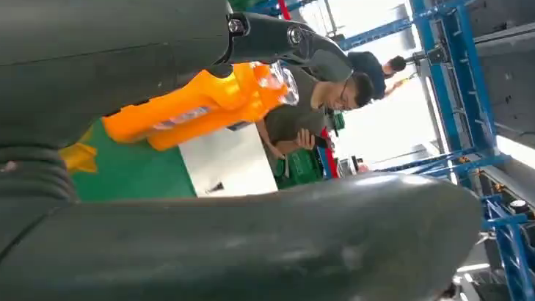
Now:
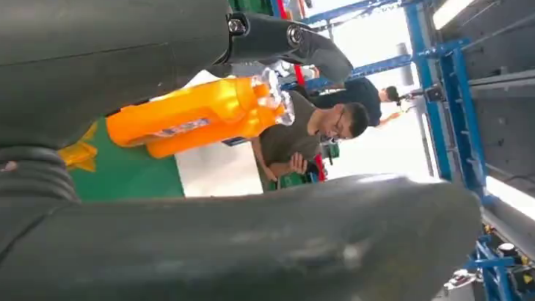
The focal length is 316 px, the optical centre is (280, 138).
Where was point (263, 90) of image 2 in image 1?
[263, 71]
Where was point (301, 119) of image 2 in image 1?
[304, 95]
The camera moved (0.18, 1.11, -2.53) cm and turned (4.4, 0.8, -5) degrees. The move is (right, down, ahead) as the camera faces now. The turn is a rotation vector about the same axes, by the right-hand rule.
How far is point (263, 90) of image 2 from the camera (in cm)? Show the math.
Same point in image 1: (263, 71)
Lens distortion: small
With the camera's turn undone = (263, 71) rotated by (-4.4, -0.8, 5) degrees = (264, 95)
Disparity in y = 95 − 90 = 5 px, too small to triangulate
Estimated depth ≈ 52.5 cm
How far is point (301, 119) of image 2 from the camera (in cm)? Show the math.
Same point in image 1: (304, 95)
Lens distortion: small
With the camera's turn undone = (304, 95) rotated by (-4.4, -0.8, 5) degrees = (302, 122)
Disparity in y = 122 − 119 = 3 px, too small to triangulate
Estimated depth ≈ 166.5 cm
